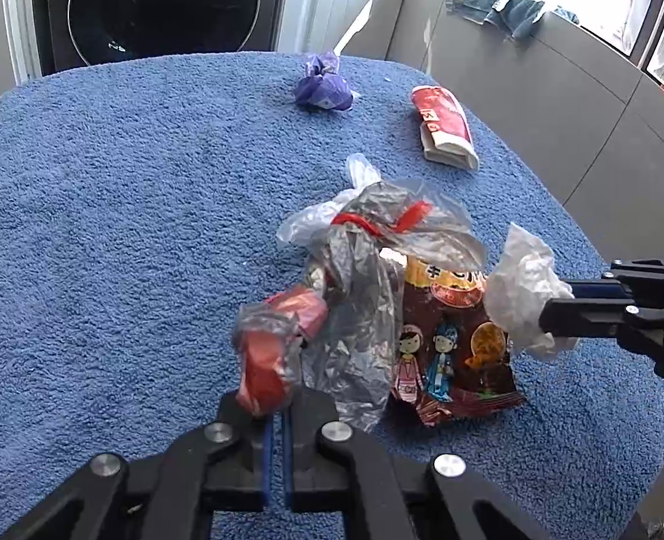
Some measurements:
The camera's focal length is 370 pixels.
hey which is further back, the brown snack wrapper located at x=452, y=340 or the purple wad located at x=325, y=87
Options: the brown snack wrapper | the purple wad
the purple wad
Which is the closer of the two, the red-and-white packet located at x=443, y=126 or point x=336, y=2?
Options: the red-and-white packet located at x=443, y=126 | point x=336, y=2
the red-and-white packet located at x=443, y=126
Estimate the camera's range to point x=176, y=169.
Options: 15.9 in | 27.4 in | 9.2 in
9.2 in
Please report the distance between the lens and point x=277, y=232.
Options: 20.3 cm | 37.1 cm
20.3 cm
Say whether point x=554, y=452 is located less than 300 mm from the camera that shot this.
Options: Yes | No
Yes
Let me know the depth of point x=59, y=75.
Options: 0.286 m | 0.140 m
0.286 m
